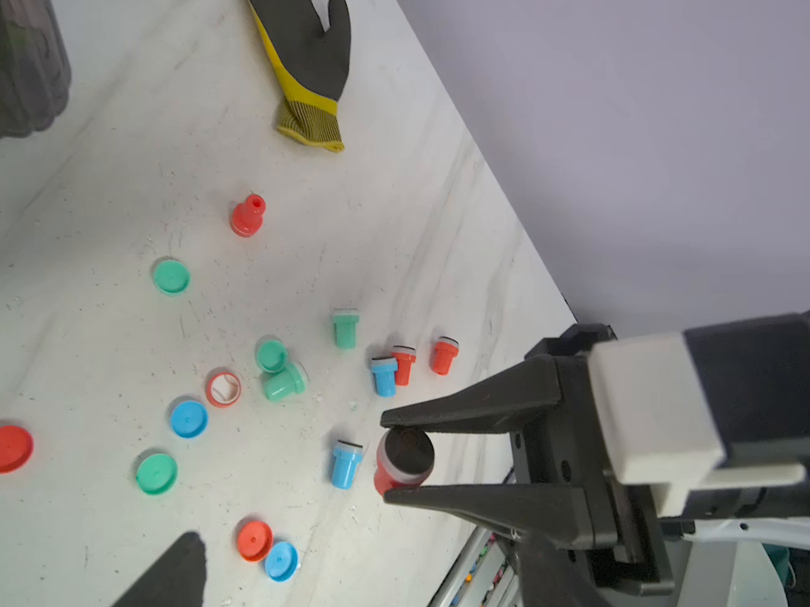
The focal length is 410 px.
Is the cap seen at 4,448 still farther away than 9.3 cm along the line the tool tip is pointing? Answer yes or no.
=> Yes
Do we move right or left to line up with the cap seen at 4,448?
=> Left
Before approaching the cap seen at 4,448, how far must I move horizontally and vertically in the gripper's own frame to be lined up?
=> Left by 22.5 cm; down by 9.2 cm
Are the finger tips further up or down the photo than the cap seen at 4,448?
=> Down
